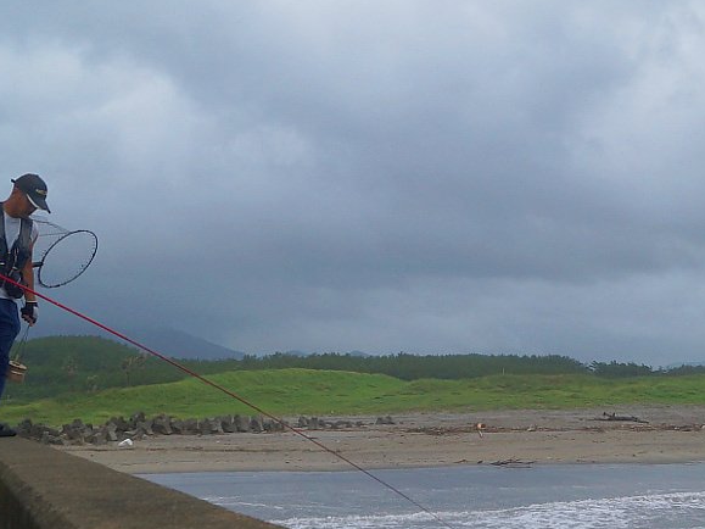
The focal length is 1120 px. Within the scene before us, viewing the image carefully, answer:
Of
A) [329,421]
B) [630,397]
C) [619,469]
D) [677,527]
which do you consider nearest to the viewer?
[677,527]

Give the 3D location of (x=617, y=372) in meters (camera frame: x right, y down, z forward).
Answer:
(18.62, 7.57, 77.50)

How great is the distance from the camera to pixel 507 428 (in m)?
31.9

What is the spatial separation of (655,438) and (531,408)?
541 inches

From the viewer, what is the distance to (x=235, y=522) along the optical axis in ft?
8.70

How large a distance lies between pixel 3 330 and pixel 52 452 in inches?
108

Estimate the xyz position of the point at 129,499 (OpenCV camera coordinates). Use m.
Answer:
(-0.62, 0.65, 3.16)

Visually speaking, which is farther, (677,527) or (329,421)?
(329,421)

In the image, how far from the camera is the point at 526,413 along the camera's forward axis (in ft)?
129

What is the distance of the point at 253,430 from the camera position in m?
33.0

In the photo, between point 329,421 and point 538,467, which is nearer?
point 538,467

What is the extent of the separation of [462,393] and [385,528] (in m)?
35.5

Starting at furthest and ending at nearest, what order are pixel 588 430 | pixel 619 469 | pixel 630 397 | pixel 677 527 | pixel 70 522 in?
1. pixel 630 397
2. pixel 588 430
3. pixel 619 469
4. pixel 677 527
5. pixel 70 522

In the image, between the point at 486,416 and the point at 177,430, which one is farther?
the point at 486,416

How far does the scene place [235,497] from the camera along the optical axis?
611 inches

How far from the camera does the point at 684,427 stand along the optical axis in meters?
32.0

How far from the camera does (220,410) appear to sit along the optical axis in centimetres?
4694

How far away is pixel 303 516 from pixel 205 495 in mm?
2920

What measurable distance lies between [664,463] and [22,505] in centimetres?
2017

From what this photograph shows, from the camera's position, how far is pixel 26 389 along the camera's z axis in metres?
67.4

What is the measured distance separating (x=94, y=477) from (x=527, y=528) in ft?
29.7

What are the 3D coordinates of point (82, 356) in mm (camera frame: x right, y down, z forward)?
(-17606, 6048, 74805)

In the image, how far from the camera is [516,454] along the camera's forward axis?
23468 mm
